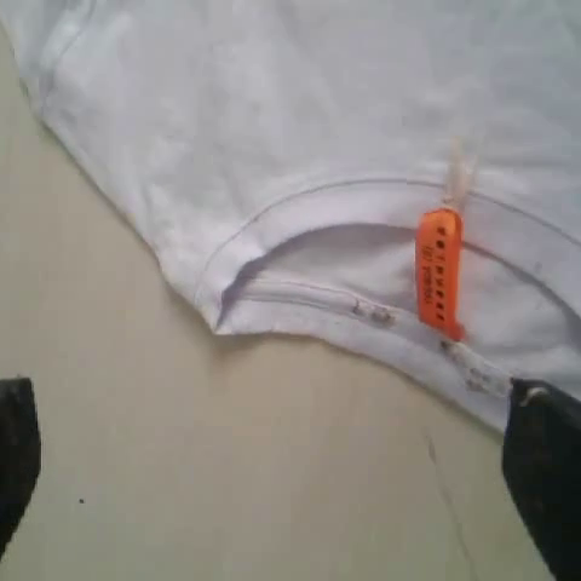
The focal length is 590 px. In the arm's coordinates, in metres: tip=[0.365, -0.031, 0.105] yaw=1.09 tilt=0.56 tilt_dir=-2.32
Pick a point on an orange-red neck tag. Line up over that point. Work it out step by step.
Orange-red neck tag: at (439, 272)
Where the gripper would land: (440, 291)
Offset right in the image ≈ 0.000 m
Offset up in the image ≈ 0.007 m
Image right, in the arm's axes = (cos(yaw), sin(yaw)) = (cos(1.09), sin(1.09)) = (0.462, 0.887)
Image up, in the arm's axes = (-sin(yaw), cos(yaw)) = (-0.887, 0.462)
Move = offset right × image right + offset up × image up = 0.000 × (0.462, 0.887) + 0.007 × (-0.887, 0.462) = (-0.006, 0.003) m
Goal = tip + move = (0.365, -0.031) + (-0.006, 0.003) = (0.359, -0.028) m
Distance to move = √((-0.006)² + 0.003²) = 0.007 m
Lined up before the move (within 0.02 m)? 0.007 < 0.02, so yes
